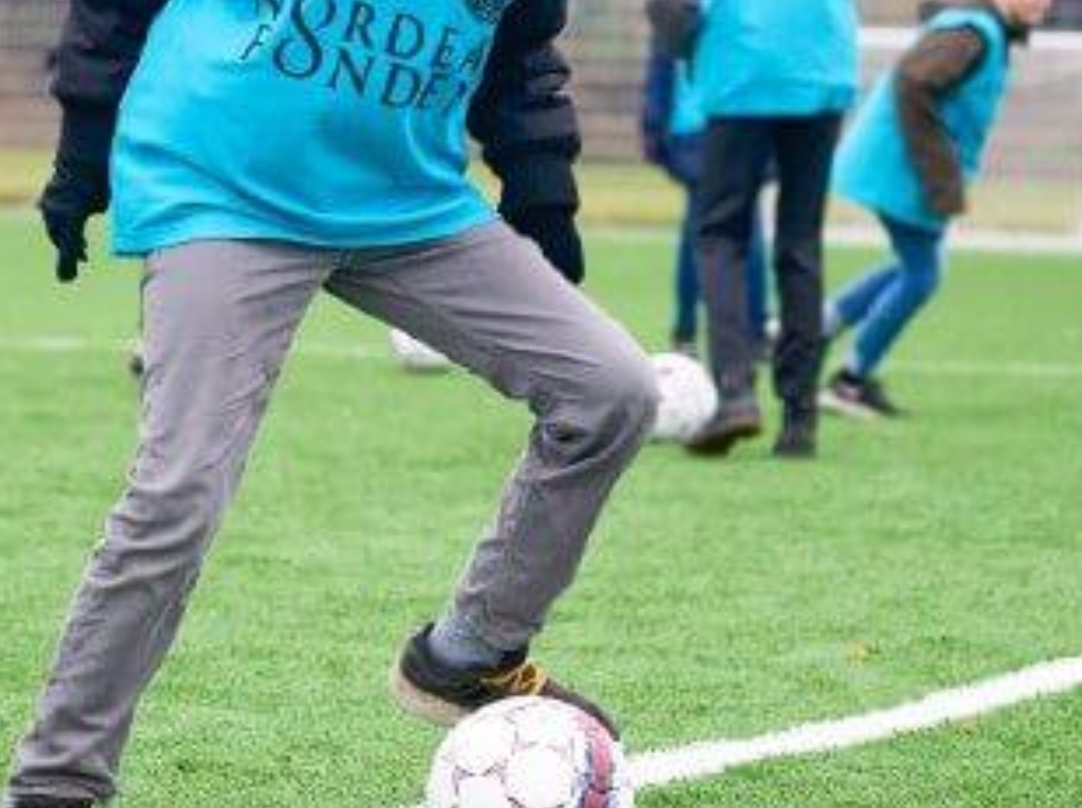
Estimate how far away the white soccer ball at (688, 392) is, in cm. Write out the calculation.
Opposite edges: (682, 352), (682, 444)
Physical size ≈ 28.7 cm
Size in pixels = 444 - 352 = 92 px
Focal length ≈ 3120 px
Depth = focal length × physical size / size in pixels = 3120 × 28.7 / 92 = 973.3 cm
